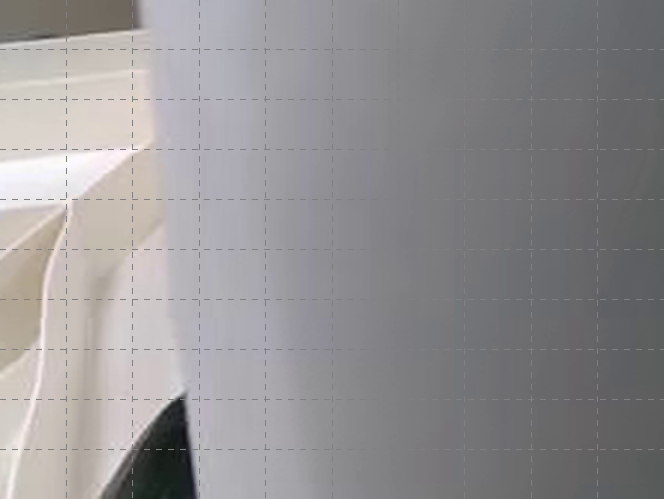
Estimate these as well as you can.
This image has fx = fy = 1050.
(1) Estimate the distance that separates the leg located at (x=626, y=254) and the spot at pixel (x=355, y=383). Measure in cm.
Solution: 1.6
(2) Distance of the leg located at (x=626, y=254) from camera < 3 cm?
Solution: nope
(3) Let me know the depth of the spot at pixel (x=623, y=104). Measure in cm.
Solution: 4.7
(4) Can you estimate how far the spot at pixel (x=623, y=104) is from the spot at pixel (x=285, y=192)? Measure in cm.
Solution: 1.8
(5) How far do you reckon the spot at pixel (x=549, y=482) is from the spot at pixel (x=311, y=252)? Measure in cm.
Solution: 1.7
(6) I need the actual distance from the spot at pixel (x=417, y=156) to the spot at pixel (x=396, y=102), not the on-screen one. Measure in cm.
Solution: 0.3
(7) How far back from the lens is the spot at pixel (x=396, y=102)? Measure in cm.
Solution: 4.9
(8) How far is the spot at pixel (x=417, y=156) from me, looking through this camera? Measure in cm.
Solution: 5.0
